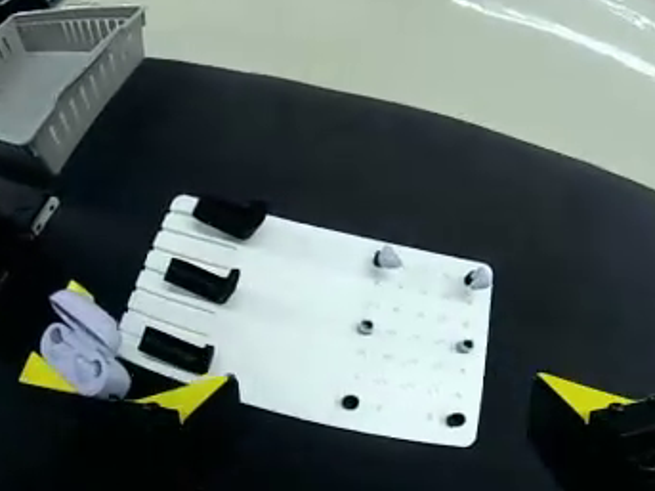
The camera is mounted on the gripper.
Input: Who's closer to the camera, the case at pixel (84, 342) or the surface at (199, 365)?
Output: case at pixel (84, 342)
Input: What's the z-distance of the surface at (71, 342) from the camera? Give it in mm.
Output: 169
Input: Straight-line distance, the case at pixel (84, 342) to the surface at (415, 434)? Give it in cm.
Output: 22.8
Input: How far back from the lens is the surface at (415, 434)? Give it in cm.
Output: 27.1
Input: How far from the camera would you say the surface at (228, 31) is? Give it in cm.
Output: 173.5
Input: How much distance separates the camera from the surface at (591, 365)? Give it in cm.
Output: 29.4
